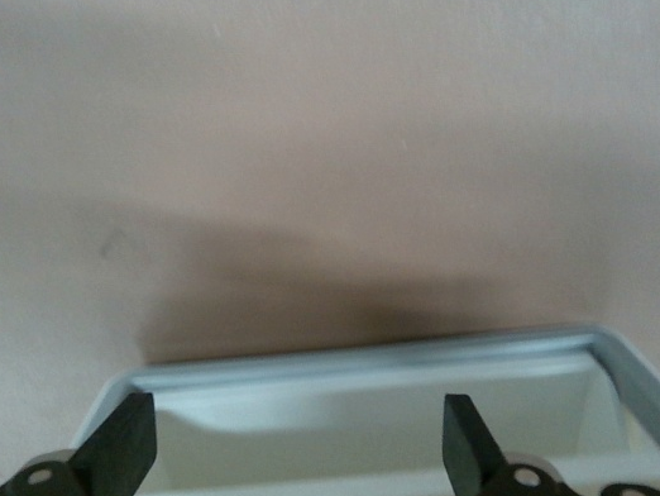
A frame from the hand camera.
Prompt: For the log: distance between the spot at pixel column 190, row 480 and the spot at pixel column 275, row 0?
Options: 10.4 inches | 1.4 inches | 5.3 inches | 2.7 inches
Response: 10.4 inches

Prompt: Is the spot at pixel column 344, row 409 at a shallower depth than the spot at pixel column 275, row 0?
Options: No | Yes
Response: No

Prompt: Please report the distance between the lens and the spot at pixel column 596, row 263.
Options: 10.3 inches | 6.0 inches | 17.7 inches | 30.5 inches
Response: 10.3 inches

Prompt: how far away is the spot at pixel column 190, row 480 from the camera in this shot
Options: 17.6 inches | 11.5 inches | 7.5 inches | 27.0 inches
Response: 11.5 inches

